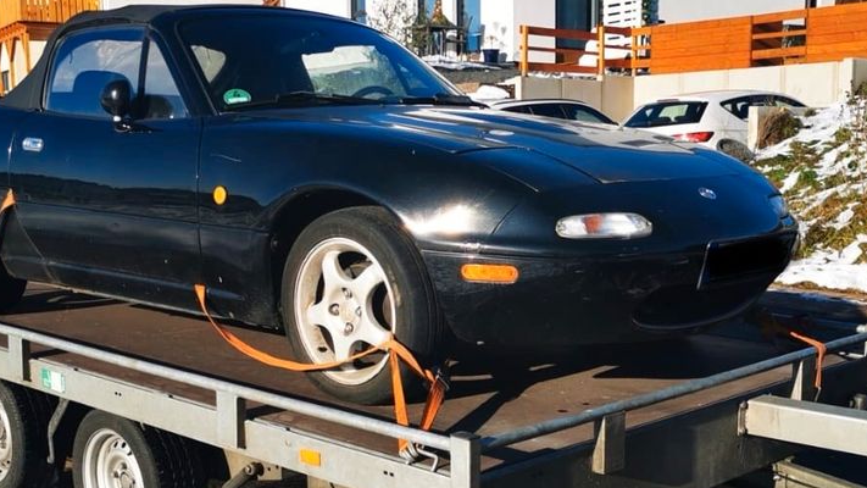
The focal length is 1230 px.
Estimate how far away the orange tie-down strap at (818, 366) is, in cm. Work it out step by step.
Edge pixels: (790, 330), (819, 392)
Actual span ≈ 24.4 cm
Span in pixels = √((819 - 790)² + (392 - 330)²) = 68 px
Distance = focal length · actual span / span in pixels = 1230 · 24.4 / 68 = 441.4 cm
